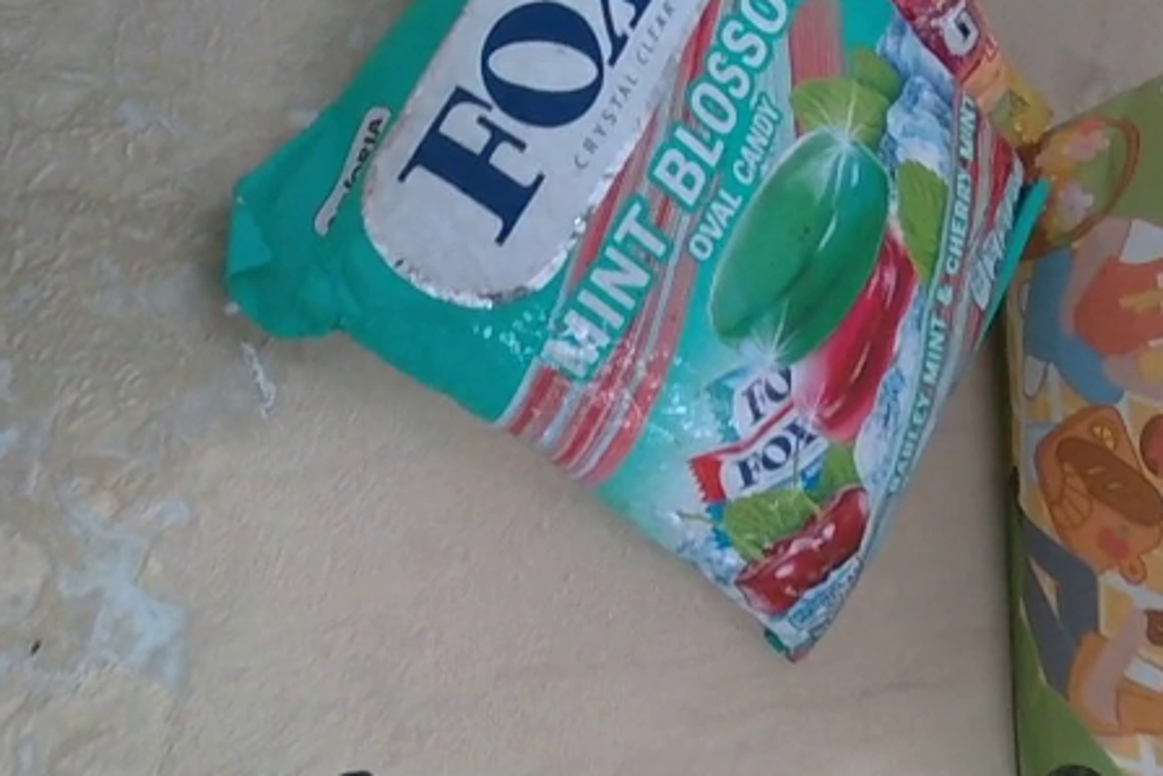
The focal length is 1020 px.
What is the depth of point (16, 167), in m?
0.150
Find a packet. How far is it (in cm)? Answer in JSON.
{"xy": [649, 191], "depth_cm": 17.5}
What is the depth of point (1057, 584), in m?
0.272
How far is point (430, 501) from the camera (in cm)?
18.8
